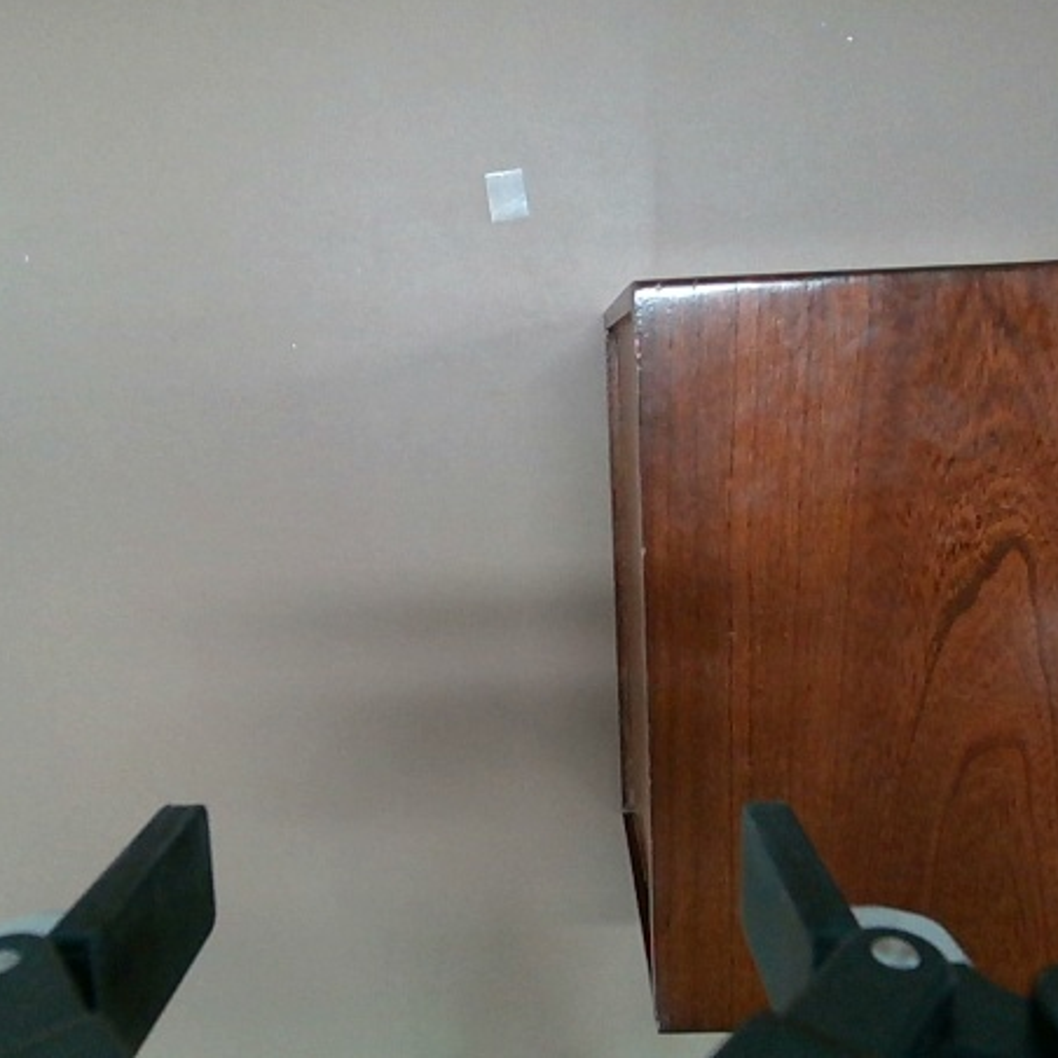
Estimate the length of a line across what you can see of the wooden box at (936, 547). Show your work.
Real size ≈ 29.1 cm
Endpoints: (927, 270), (949, 925)
Size in the image = √((949 − 927)² + (925 − 270)²) = 655 px
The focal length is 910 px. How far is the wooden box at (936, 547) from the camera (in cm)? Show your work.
Depth = focal length × real size ÷ size in the image = 910 × 29.1 ÷ 655 = 40.4 cm
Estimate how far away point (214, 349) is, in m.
0.588
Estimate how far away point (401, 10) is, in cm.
55.2
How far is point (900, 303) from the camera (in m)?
0.369
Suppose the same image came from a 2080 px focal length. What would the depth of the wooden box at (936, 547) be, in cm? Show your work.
Depth = focal length × real size ÷ size in the image = 2080 × 29.1 ÷ 655 = 92.4 cm
